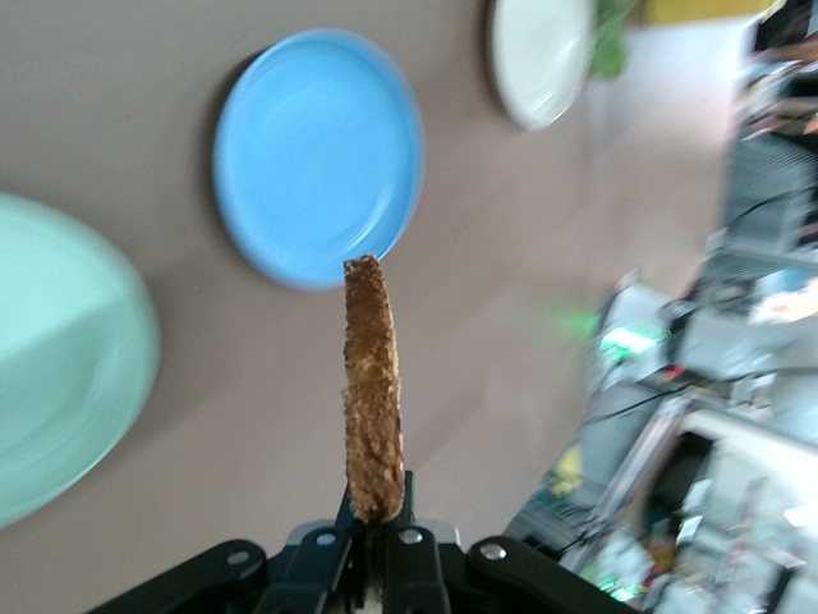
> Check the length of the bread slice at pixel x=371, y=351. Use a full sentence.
Measured along its longest side, the bread slice at pixel x=371, y=351 is about 80 millimeters.
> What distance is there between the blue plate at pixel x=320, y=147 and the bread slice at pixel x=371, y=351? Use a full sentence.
Taking depth into account, the blue plate at pixel x=320, y=147 and the bread slice at pixel x=371, y=351 are 327 millimeters apart.
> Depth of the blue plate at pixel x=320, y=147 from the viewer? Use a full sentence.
From the viewpoint of this photo, the blue plate at pixel x=320, y=147 is 419 millimeters away.
